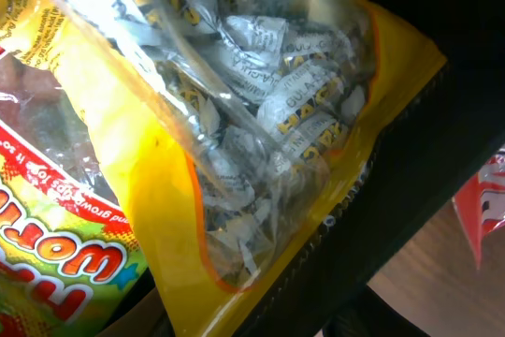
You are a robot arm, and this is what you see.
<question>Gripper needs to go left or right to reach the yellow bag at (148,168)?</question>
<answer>Measured against the claw, the yellow bag at (148,168) lies left.</answer>
